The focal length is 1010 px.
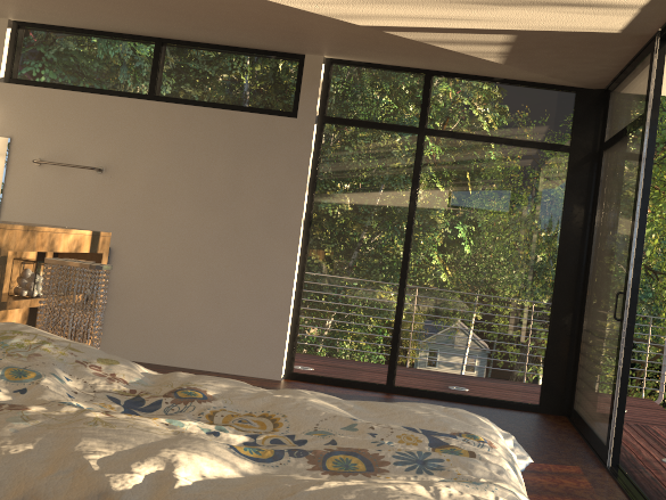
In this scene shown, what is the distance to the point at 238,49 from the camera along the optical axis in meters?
7.79

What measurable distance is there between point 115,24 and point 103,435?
5619 mm

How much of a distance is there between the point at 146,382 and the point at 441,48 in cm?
360

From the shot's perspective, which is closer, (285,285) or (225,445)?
(225,445)

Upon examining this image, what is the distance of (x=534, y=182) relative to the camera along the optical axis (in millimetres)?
7556

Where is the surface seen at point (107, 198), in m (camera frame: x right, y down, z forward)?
(-1.71, -0.39, 7.81)

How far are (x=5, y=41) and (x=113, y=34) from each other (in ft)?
2.70

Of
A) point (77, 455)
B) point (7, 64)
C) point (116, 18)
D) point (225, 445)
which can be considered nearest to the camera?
point (77, 455)

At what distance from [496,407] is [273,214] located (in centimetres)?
222

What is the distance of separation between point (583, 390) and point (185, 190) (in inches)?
130

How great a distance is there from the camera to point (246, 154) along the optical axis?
770cm

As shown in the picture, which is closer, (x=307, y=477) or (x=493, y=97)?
(x=307, y=477)

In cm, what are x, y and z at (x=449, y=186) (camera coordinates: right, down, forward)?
(89, -49, 763)

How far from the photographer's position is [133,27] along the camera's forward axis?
7287 millimetres

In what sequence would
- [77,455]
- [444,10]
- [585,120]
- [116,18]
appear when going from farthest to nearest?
[585,120]
[116,18]
[444,10]
[77,455]

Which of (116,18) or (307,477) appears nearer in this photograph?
(307,477)

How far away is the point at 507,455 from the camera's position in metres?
2.73

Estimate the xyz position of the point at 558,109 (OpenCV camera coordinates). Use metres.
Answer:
(1.72, -1.07, 7.54)

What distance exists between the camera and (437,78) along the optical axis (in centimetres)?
765

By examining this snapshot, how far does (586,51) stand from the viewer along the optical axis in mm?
6100

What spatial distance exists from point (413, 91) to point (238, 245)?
5.84 ft

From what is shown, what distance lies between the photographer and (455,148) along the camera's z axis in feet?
25.0

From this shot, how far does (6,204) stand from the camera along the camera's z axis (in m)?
7.91
